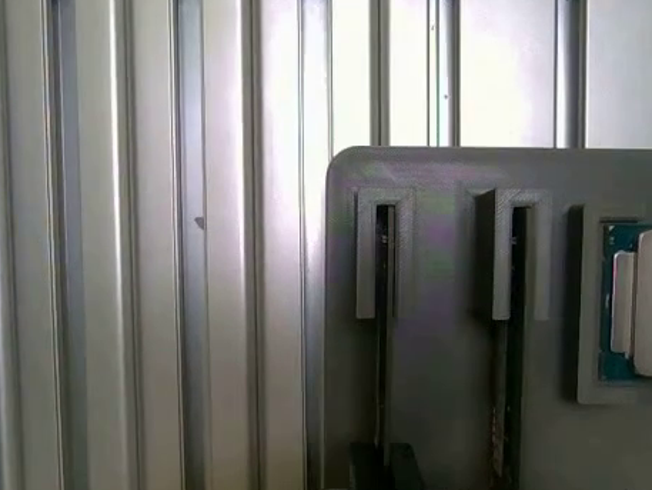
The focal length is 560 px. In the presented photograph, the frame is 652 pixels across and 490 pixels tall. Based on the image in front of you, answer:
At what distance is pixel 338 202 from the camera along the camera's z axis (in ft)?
0.564

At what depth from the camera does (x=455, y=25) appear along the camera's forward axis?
0.595 ft

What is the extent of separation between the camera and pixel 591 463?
16.6 cm

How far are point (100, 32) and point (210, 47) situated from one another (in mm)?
35

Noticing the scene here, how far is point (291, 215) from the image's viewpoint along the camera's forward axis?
18.1cm

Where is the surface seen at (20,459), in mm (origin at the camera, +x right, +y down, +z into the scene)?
(-101, 71, 181)

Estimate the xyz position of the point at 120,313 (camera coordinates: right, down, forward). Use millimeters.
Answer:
(-66, 22, 182)

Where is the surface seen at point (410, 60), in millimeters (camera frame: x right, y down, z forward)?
(27, -58, 181)

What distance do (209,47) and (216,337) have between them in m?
0.092

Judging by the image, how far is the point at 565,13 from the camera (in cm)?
18.2

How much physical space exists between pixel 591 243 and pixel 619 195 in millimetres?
23

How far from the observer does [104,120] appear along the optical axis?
0.183 metres

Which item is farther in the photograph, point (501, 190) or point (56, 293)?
point (56, 293)

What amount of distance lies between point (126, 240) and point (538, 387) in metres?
0.138

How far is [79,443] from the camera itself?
18.1 centimetres

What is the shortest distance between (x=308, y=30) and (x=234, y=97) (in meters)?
0.032

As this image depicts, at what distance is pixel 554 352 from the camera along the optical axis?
6.59 inches

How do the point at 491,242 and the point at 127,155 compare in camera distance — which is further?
the point at 127,155

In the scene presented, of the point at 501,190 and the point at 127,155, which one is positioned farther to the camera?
the point at 127,155

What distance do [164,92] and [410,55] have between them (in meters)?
0.079

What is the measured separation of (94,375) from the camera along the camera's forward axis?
18.1 cm
